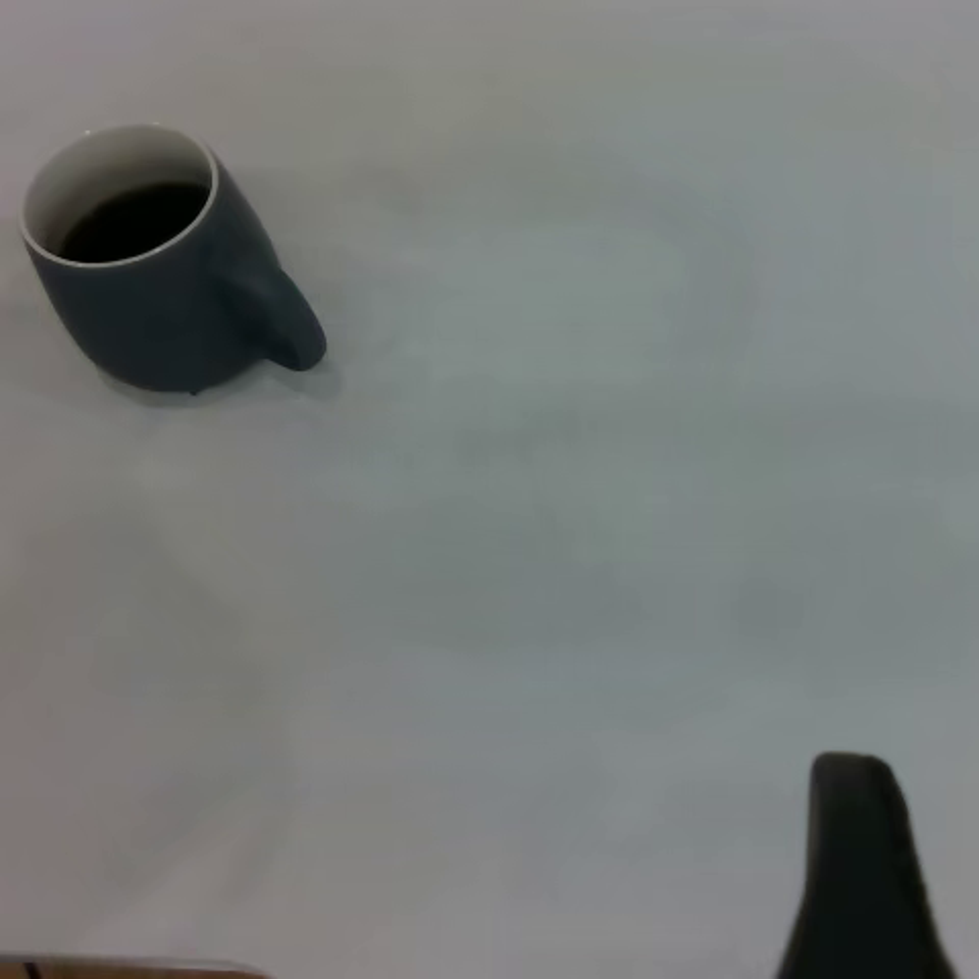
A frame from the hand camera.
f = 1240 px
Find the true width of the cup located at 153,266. Approximately 94 mm
